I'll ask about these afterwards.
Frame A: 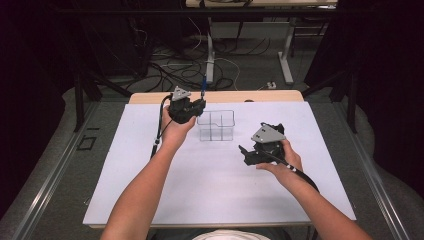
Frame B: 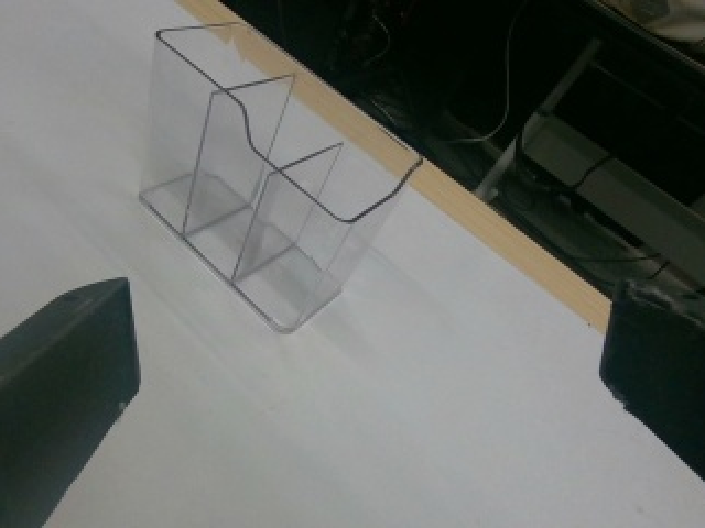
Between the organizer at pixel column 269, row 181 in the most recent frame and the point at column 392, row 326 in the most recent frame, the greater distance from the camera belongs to the point at column 392, row 326 in the most recent frame.
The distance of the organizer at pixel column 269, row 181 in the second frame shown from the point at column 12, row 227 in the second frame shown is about 13.7 centimeters.
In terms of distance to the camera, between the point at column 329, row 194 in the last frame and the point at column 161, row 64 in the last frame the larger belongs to the point at column 329, row 194 in the last frame.
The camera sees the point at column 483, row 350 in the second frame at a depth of 30.8 centimeters.
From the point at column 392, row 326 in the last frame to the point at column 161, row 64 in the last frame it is 18.7 centimeters.
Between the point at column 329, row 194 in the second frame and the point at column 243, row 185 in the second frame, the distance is 5.6 centimeters.
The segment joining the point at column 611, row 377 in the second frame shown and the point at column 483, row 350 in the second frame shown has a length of 23.0 centimeters.
